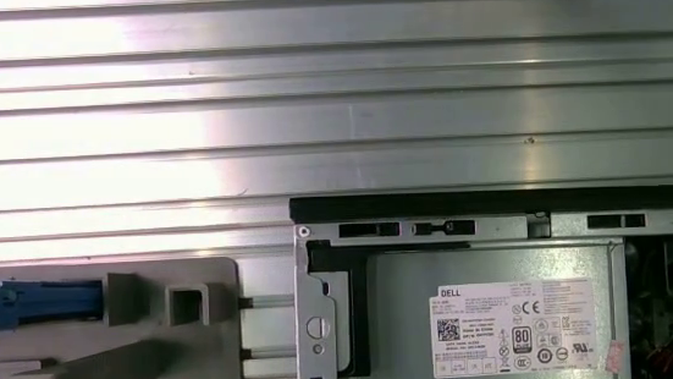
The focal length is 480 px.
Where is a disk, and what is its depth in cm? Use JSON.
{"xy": [36, 305], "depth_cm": 26.8}
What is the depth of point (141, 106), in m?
0.380
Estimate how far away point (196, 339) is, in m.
0.371
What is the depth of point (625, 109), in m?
0.388
